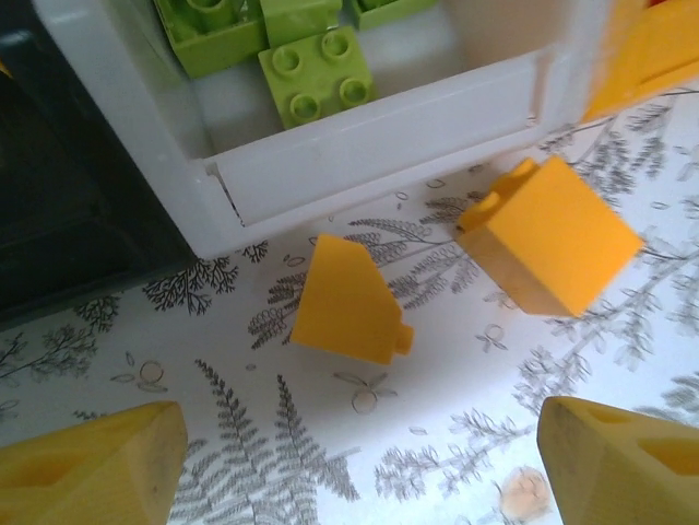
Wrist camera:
Vertical direction in the photo, the white bin located at (371,148) to the glossy sloped yellow lego located at (347,301): down.
From the camera's view, relative to the glossy sloped yellow lego located at (347,301), the black bin located at (66,209) is on the left.
Moving the white bin located at (371,148) over to the black bin located at (66,209) requires a horizontal shift in the frame to the left.
Vertical direction in the photo, the black bin located at (66,209) to the glossy sloped yellow lego located at (347,301): down.
